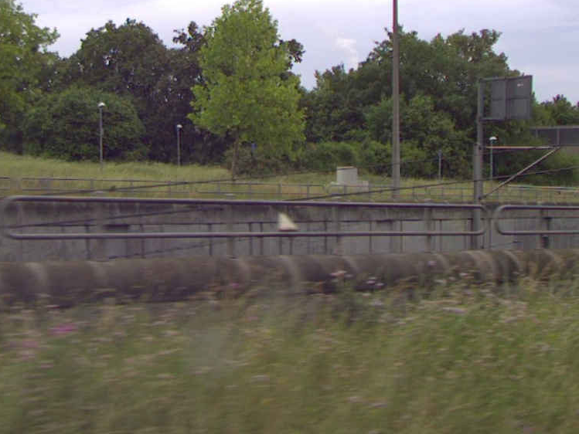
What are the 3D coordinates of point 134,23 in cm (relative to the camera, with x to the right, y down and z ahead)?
(-1294, -1562, 6213)

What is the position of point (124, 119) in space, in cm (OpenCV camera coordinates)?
(-1122, -642, 5087)

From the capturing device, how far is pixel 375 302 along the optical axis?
5.80 meters

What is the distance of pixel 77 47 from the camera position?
206ft

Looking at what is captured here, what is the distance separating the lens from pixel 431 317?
5.48 metres

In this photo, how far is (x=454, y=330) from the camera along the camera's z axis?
5401mm

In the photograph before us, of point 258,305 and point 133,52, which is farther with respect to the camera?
point 133,52

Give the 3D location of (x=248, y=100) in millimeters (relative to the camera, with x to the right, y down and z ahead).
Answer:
(-2029, -5492, 37208)

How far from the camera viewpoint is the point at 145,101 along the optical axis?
60.0 m

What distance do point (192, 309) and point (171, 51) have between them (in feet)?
191

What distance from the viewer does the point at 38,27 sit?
27.9 metres

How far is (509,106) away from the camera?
46610 millimetres

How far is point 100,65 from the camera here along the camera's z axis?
61660 millimetres

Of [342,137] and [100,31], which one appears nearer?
[100,31]

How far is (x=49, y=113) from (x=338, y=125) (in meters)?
29.8

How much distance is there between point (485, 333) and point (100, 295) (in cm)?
257

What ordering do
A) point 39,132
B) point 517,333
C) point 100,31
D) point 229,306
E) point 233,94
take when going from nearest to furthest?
point 229,306
point 517,333
point 233,94
point 39,132
point 100,31

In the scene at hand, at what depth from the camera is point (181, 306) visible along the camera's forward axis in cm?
520

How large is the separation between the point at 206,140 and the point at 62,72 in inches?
540

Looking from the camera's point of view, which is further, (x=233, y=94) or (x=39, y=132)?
(x=39, y=132)

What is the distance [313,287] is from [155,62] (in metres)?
54.6

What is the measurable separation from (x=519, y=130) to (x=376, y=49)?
16.8 metres

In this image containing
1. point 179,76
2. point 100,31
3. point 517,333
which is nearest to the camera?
point 517,333
